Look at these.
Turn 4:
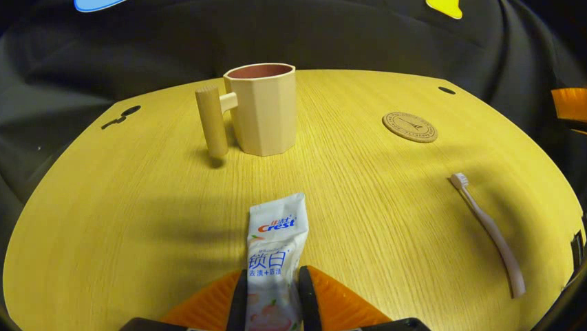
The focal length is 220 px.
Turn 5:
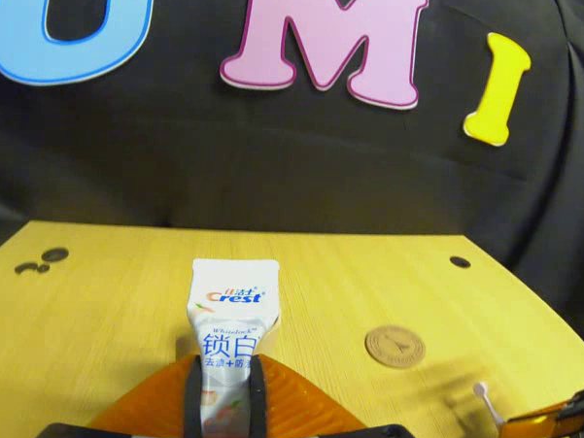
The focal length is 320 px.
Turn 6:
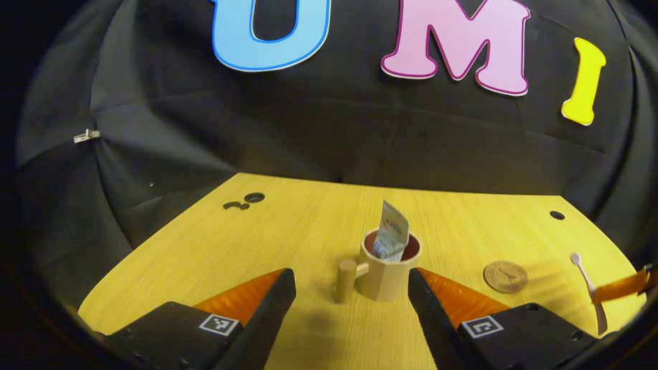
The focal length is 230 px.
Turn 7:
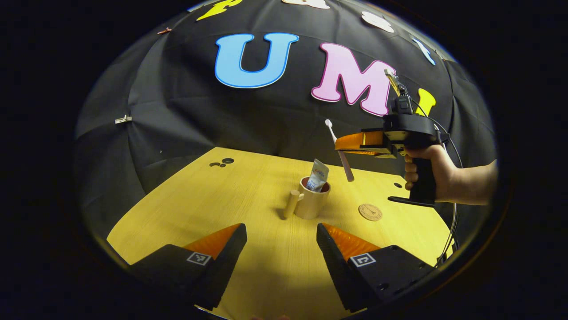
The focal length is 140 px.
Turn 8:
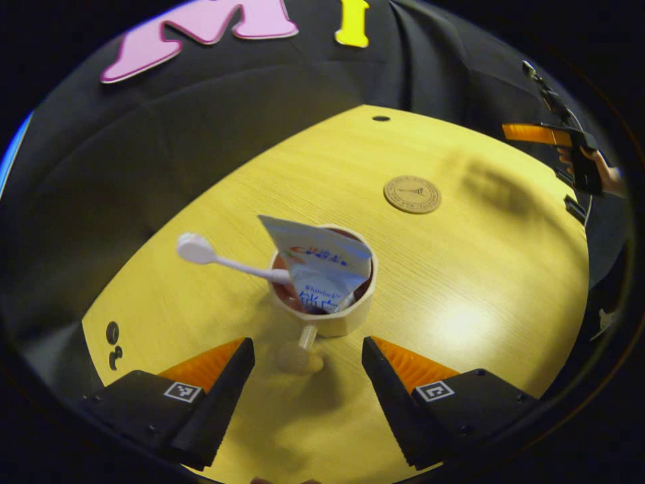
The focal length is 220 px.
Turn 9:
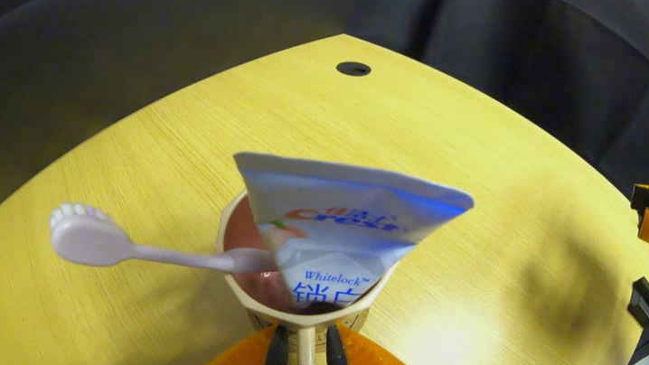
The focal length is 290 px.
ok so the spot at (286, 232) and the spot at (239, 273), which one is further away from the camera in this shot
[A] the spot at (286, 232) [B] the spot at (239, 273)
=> [B] the spot at (239, 273)
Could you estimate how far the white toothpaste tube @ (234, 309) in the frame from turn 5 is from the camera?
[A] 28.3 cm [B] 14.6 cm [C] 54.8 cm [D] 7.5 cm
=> [B] 14.6 cm
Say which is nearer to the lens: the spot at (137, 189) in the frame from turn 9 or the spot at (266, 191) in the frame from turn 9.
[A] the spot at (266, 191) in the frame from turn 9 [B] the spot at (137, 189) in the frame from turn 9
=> [A] the spot at (266, 191) in the frame from turn 9
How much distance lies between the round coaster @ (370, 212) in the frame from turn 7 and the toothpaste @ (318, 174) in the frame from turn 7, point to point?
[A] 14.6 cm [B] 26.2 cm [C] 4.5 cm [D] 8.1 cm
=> [B] 26.2 cm
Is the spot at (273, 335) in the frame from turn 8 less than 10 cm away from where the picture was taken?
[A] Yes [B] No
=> [B] No
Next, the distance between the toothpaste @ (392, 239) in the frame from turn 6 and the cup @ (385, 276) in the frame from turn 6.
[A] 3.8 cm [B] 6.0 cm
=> [B] 6.0 cm
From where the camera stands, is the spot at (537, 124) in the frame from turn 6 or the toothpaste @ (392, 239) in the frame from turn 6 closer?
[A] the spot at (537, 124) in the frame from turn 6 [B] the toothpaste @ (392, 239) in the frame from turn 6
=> [B] the toothpaste @ (392, 239) in the frame from turn 6
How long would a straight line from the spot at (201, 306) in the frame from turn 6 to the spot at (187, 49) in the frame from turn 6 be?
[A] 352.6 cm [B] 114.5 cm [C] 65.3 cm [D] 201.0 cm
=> [C] 65.3 cm
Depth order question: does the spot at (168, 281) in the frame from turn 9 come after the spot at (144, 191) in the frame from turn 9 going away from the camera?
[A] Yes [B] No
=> [B] No
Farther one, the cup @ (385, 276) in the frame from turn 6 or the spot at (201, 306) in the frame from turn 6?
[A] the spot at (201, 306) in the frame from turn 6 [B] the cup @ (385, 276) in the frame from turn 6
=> [B] the cup @ (385, 276) in the frame from turn 6
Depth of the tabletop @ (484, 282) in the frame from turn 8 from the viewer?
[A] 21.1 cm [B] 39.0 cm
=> [A] 21.1 cm
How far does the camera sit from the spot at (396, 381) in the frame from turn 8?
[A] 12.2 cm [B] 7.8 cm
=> [B] 7.8 cm
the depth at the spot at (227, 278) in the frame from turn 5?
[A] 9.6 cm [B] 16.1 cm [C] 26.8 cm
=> [B] 16.1 cm
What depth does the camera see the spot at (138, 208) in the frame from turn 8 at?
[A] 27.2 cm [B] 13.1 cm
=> [A] 27.2 cm
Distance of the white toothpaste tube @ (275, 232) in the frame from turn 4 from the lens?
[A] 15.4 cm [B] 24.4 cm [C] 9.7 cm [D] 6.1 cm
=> [A] 15.4 cm
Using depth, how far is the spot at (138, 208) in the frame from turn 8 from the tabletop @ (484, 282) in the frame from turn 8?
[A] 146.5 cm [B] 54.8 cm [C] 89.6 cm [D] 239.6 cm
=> [B] 54.8 cm
